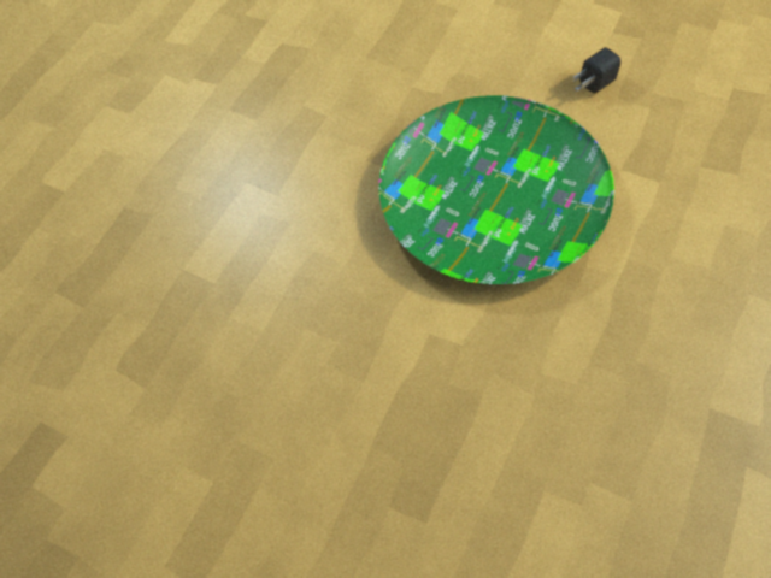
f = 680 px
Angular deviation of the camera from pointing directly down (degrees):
29°
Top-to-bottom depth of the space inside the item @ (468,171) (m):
0.018 meters
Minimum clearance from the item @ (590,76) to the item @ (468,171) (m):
0.042 meters
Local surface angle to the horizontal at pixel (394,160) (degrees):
31°
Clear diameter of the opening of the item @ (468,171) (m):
0.227 meters
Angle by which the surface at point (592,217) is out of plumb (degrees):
65°
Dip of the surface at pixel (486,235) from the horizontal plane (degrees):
0°
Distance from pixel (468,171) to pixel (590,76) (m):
0.174 meters
